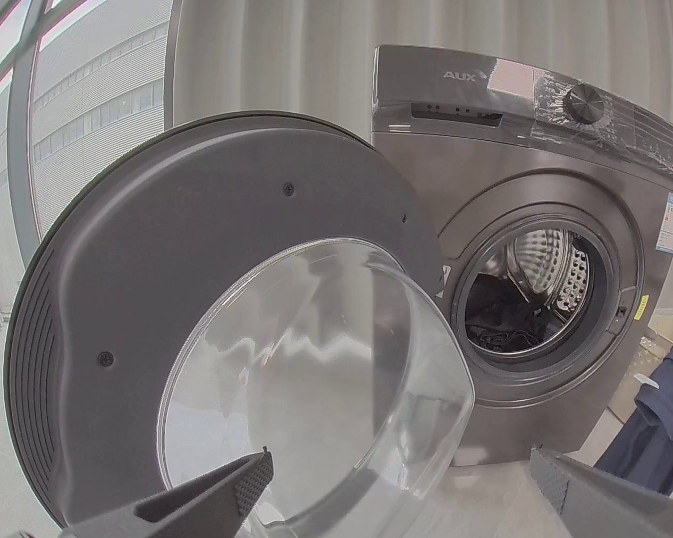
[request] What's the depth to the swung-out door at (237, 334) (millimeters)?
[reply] 165
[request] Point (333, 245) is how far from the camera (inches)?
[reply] 8.0
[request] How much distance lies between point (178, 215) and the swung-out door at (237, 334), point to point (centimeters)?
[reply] 7.8
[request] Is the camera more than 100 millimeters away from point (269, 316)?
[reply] Yes
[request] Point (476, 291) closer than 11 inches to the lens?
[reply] No
